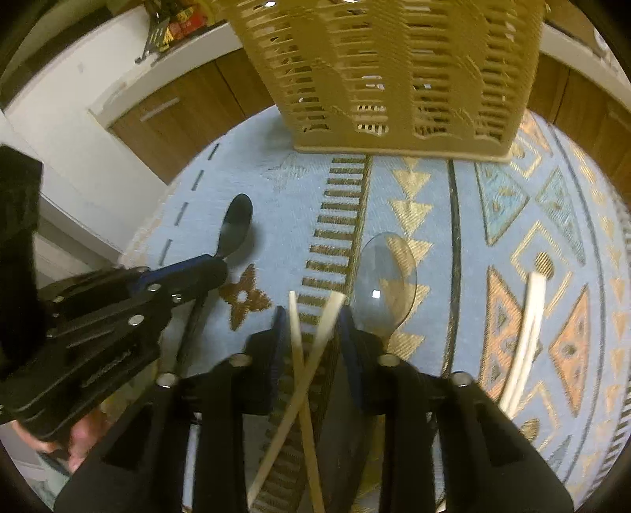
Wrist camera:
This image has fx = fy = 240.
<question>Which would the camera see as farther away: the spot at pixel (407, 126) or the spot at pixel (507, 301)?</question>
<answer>spot at pixel (407, 126)</answer>
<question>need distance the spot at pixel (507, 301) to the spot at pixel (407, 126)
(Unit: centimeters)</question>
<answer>12.5</answer>
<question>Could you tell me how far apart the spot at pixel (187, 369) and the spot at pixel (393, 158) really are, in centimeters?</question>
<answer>21.4</answer>
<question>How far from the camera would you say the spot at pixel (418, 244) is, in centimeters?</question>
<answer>13.2</answer>
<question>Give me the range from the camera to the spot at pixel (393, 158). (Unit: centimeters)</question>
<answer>16.2</answer>
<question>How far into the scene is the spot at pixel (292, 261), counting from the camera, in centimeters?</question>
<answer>15.2</answer>
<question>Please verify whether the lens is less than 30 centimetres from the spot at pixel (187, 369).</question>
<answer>Yes.</answer>
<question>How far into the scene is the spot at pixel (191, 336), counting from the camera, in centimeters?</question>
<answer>15.3</answer>
